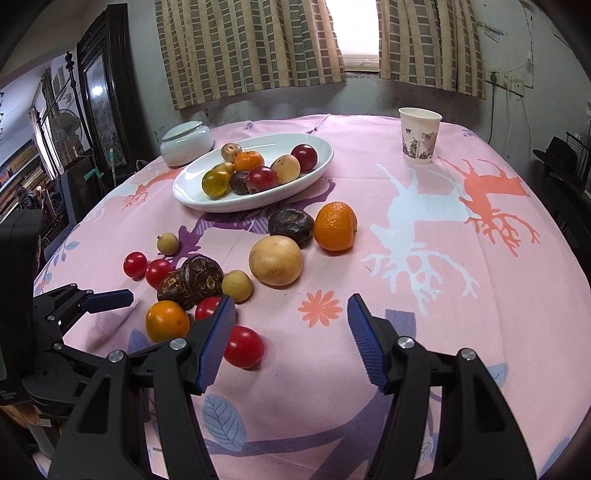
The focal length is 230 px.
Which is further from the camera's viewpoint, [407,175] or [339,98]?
[339,98]

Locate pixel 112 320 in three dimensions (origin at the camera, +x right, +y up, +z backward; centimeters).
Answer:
(-19.6, -8.6, -17.8)

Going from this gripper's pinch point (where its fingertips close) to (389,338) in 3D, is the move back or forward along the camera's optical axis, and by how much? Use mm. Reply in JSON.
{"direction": "back", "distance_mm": 50}

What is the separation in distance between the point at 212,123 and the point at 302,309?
4.172 feet

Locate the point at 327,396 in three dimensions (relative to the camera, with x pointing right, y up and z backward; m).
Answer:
(0.022, -0.098, -0.117)

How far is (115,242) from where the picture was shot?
28.3cm

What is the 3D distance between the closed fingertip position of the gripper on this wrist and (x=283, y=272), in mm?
49

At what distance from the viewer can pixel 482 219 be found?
0.625 ft

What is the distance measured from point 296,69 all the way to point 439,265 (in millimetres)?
948

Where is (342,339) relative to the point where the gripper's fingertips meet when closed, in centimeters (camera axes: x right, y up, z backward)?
(3.3, -3.2, -1.6)

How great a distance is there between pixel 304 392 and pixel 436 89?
3.689ft

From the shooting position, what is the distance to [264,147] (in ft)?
1.354

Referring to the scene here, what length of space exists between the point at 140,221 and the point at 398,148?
46.8 centimetres

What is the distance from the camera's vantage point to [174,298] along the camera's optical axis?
0.173 metres

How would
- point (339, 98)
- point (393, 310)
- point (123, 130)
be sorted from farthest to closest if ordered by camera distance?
point (123, 130), point (339, 98), point (393, 310)

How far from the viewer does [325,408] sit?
0.112 metres

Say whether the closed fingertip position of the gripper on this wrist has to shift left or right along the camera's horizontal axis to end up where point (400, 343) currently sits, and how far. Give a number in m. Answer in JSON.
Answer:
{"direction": "right", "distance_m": 0.040}

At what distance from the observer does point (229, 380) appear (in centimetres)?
13.3

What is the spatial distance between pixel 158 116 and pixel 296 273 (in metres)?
1.565

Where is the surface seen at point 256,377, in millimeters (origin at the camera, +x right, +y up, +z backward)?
(-25, -93, -134)

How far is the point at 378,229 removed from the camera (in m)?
0.221

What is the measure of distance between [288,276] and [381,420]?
5.03 inches

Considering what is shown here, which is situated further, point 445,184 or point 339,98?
point 339,98

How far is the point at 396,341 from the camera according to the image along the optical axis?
2.93 inches

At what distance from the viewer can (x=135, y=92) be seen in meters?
0.983

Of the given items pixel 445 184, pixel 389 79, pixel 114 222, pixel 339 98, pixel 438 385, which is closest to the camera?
pixel 438 385

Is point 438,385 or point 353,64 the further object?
point 353,64
